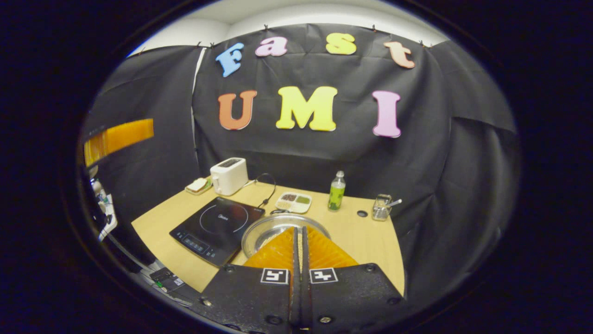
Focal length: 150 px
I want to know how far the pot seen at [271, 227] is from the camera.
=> 485 millimeters.
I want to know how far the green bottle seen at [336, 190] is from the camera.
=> 626 millimeters.
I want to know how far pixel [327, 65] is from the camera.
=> 694 millimeters.
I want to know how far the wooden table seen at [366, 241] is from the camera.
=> 472 millimeters.
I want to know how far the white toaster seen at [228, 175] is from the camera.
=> 711 millimeters.
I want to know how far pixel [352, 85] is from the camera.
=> 703 millimeters.
